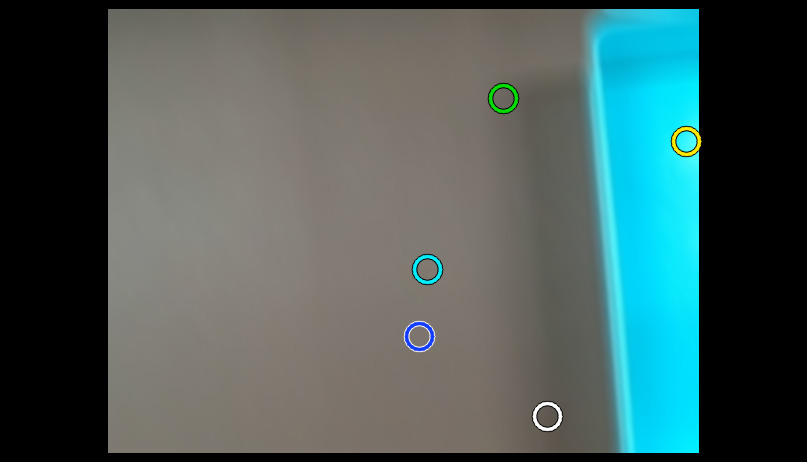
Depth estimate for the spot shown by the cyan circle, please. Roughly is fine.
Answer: approx. 23 inches
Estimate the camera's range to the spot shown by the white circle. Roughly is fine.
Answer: approx. 22 inches
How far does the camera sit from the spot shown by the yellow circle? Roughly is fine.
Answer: approx. 22 inches
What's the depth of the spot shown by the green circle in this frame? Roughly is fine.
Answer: approx. 23 inches
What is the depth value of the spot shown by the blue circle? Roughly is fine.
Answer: approx. 23 inches
